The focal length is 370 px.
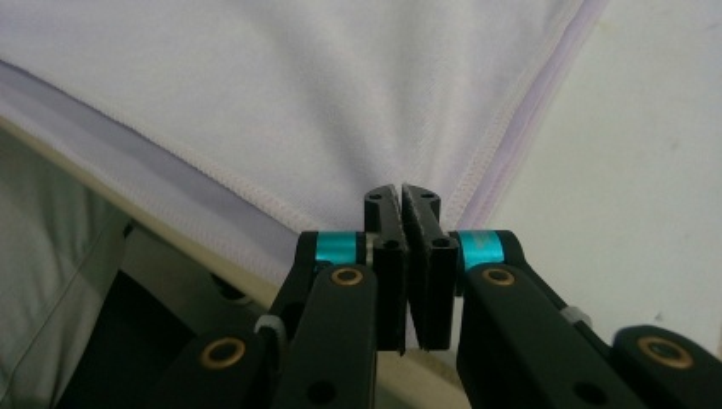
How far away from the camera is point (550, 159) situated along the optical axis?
0.155m

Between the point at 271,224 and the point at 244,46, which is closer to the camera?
the point at 271,224

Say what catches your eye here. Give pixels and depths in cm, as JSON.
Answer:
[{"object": "cloth", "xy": [281, 94], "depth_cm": 17.0}]

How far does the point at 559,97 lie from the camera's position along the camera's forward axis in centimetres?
17.4

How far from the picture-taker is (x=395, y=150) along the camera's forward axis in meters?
0.140

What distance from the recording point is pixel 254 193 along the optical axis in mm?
129

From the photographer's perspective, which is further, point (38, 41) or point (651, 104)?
point (38, 41)

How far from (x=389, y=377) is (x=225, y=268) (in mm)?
64

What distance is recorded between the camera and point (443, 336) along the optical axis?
0.265 feet

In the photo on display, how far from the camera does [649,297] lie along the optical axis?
123 millimetres

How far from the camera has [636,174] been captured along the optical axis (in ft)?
0.487

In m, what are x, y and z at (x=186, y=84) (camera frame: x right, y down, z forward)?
(-0.084, -0.059, 0.179)

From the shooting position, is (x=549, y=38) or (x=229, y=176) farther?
(x=549, y=38)

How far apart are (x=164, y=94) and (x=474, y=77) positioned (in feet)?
0.493

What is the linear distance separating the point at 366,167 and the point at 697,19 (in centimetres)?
20.7

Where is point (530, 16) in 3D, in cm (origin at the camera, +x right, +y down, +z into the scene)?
(9.7, -10.7, 20.7)

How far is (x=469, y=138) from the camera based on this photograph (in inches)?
6.14

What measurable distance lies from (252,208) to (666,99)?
19.0cm
